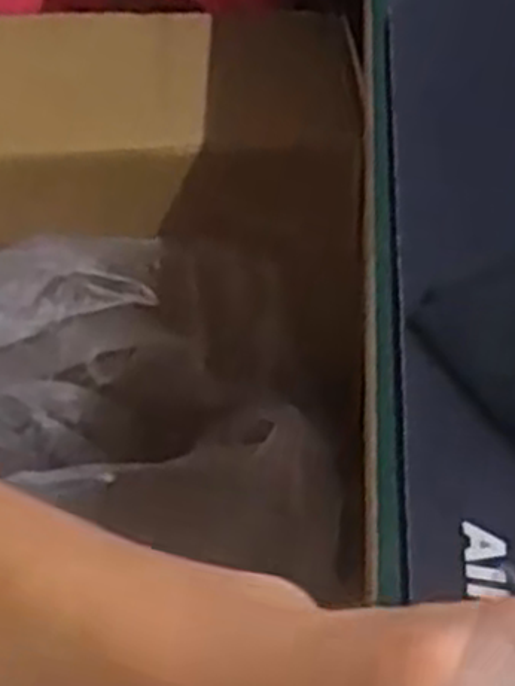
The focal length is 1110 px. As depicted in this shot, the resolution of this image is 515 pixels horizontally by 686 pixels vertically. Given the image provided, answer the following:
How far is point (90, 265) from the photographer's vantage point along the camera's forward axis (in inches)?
31.39

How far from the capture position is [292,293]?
891mm

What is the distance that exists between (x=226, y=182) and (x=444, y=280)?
1.434 feet

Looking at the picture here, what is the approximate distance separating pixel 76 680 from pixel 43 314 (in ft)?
1.696

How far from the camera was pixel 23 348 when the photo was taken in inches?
33.38

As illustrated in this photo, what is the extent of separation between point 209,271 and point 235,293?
29 mm

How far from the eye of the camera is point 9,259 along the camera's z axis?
31.34 inches

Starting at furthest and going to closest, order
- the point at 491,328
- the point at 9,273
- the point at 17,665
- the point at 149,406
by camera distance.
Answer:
the point at 149,406 > the point at 9,273 > the point at 491,328 > the point at 17,665

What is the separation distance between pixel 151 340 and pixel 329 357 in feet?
0.520

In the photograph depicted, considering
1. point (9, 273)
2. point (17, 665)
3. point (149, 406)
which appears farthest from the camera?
point (149, 406)

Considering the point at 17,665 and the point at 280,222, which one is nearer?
the point at 17,665

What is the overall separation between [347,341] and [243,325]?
0.087 meters

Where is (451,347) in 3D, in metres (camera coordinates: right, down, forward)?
(0.070, 0.002, 0.399)

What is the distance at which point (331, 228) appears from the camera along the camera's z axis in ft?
2.742

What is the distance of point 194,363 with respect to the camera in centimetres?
89.3

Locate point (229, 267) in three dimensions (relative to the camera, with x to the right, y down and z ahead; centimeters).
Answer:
(-2.1, -6.0, 89.1)

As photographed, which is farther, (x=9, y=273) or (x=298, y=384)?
(x=298, y=384)

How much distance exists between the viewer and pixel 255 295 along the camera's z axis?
2.963 feet

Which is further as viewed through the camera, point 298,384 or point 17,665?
point 298,384

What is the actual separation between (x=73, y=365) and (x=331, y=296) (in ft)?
0.673

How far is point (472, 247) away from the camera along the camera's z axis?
432 millimetres

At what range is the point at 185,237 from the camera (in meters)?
0.876

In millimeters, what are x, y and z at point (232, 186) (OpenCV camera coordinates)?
(-18, -116, 833)
